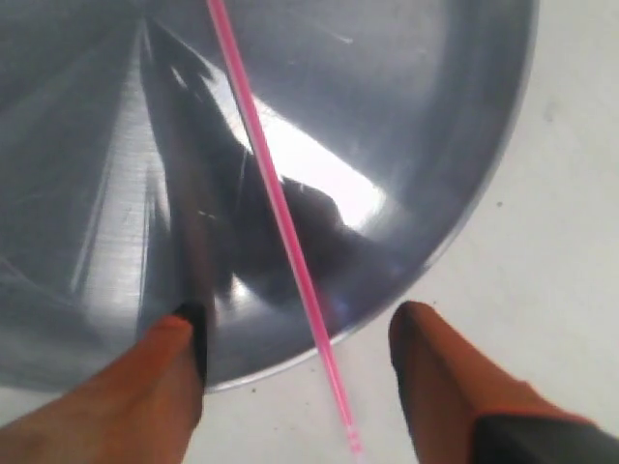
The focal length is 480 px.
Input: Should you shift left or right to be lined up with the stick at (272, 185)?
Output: left
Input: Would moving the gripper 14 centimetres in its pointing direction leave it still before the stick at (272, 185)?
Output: nope
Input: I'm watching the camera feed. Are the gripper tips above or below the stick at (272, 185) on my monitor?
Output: below
